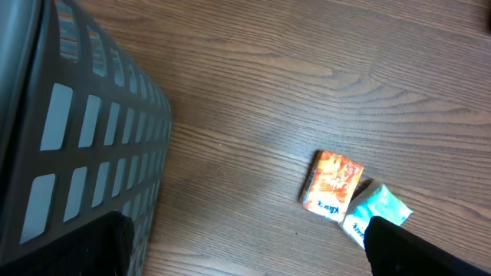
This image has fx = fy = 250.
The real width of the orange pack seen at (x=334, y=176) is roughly 6 centimetres.
